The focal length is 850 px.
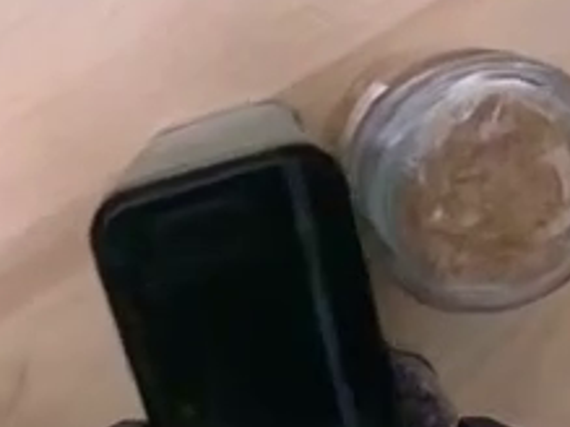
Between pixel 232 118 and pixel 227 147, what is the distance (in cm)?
5.3

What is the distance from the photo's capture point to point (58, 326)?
0.180 meters

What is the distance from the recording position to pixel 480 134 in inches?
4.92

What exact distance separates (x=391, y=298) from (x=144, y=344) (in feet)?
0.311

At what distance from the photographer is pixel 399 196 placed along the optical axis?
12.4 cm

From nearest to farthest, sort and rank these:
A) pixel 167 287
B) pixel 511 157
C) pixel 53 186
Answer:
1. pixel 167 287
2. pixel 511 157
3. pixel 53 186

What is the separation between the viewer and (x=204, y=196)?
0.096m

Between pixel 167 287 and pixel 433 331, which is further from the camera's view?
pixel 433 331

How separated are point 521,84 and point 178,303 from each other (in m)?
0.061

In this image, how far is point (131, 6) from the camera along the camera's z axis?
169 millimetres

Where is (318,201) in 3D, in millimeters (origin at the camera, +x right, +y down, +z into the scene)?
(4, -1, 98)

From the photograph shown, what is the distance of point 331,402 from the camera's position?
0.332 ft

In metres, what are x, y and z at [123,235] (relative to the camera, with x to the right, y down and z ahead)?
(-0.019, 0.003, 0.096)

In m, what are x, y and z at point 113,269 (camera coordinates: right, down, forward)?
(-0.020, 0.007, 0.097)

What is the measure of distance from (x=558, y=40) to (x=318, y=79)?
1.89 inches

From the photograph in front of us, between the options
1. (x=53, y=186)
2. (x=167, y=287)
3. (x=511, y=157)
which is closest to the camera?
(x=167, y=287)

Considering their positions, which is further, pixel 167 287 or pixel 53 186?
pixel 53 186

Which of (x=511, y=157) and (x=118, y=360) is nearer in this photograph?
(x=511, y=157)

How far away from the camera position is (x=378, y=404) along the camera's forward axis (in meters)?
0.103

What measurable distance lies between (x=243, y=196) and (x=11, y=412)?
0.113m

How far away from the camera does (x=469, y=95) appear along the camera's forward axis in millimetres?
126

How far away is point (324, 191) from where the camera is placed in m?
0.098
